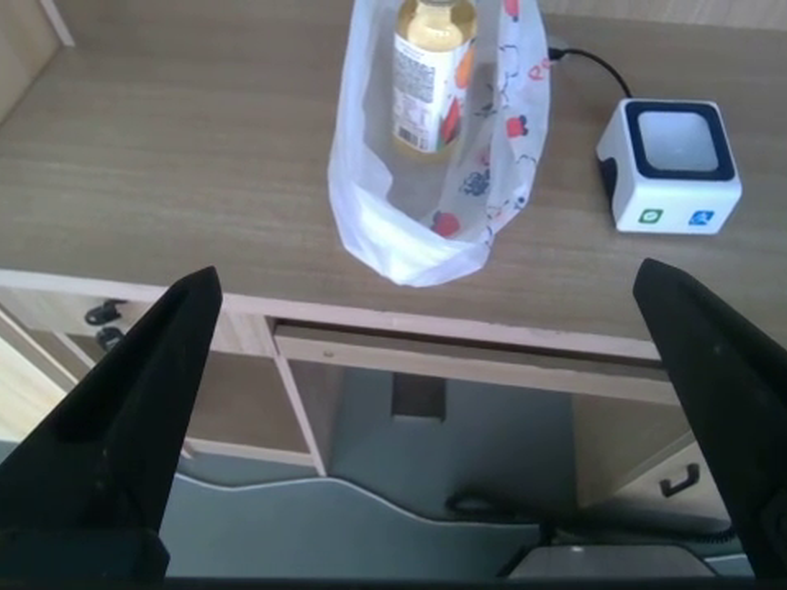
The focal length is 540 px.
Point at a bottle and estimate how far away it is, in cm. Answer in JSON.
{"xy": [435, 31], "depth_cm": 43.9}
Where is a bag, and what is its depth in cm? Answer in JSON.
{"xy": [417, 230], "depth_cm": 38.9}
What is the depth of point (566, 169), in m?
0.551
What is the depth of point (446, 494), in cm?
107.4
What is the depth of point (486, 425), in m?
1.148
